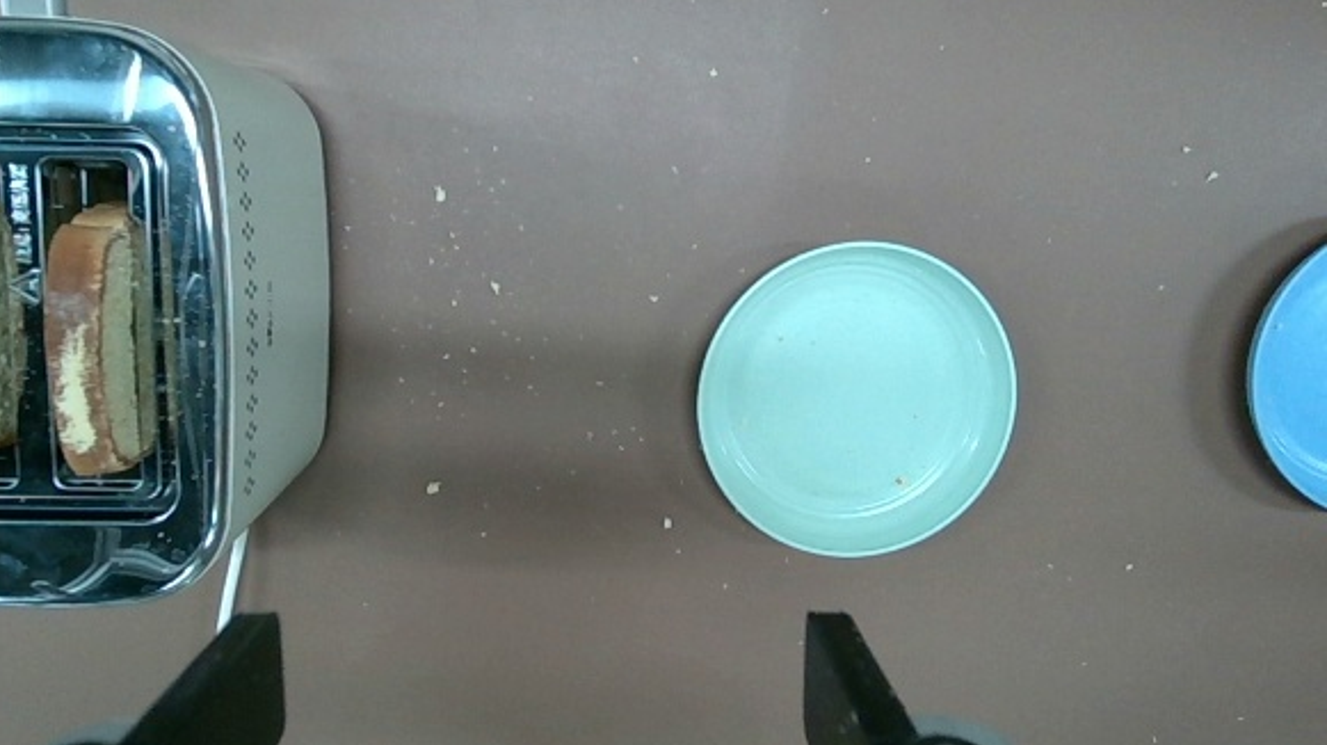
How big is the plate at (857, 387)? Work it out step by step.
True size ≈ 19.7 cm
Opposite edges: (700, 399), (1015, 399)
Size in pixels = 1015 − 700 = 315 px
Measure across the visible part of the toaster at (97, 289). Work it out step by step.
True size ≈ 24.2 cm
Opposite edges: (97, 21), (97, 602)
Size in pixels = 602 − 21 = 581 px
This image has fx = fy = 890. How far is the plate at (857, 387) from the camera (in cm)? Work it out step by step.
Depth = focal length × true size ÷ size in pixels = 890 × 19.7 ÷ 315 = 55.7 cm
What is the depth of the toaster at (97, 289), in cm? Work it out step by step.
Depth = focal length × true size ÷ size in pixels = 890 × 24.2 ÷ 581 = 37.1 cm
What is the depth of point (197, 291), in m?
0.36
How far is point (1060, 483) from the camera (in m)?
0.57
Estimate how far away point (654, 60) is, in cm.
53.2
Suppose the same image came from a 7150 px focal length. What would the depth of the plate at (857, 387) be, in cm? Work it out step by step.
Depth = focal length × true size ÷ size in pixels = 7150 × 19.7 ÷ 315 = 447.2 cm
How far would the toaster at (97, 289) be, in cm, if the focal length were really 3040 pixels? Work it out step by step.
Depth = focal length × true size ÷ size in pixels = 3040 × 24.2 ÷ 581 = 126.6 cm
